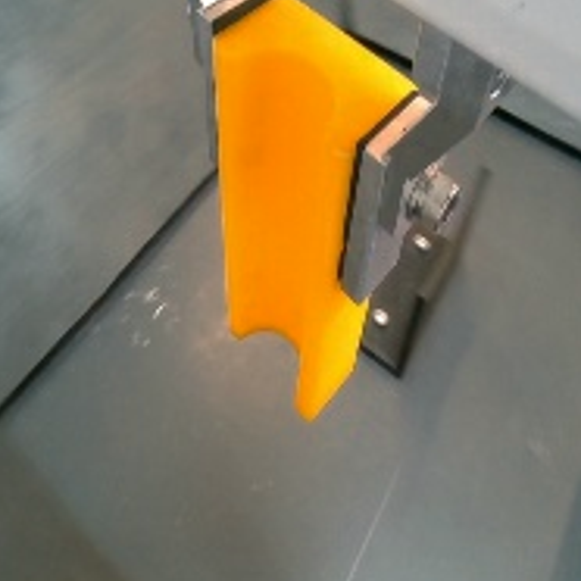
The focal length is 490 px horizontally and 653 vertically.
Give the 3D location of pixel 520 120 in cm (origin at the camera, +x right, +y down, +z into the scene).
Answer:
(24.3, -13.6, 53.1)

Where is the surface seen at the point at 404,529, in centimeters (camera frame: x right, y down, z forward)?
(7.5, 11.9, 32.6)

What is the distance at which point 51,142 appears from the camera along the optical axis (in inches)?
14.91

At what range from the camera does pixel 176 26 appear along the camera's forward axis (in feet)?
1.484

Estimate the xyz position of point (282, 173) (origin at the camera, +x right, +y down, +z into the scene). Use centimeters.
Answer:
(-0.2, -2.6, 14.4)

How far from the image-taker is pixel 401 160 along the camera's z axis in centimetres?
10.5

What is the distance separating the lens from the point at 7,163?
0.359 metres

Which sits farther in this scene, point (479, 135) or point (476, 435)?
point (479, 135)

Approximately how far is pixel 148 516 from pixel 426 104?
11.33 inches

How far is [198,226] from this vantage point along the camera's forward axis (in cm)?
44.7

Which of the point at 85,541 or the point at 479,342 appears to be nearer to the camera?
the point at 85,541

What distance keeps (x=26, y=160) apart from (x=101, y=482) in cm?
19.3

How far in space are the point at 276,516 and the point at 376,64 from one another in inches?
10.08

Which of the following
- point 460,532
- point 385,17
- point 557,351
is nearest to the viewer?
point 460,532

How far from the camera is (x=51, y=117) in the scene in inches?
14.96

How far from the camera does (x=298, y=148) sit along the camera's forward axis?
137 mm

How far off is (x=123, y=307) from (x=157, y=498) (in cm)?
13.0

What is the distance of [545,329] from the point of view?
1.340 feet

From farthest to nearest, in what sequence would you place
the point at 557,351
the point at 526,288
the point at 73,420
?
the point at 526,288
the point at 557,351
the point at 73,420

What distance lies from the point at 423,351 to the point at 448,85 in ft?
1.026

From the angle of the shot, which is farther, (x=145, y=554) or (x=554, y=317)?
(x=554, y=317)

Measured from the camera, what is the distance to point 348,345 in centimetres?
17.2

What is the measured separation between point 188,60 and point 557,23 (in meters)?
0.436
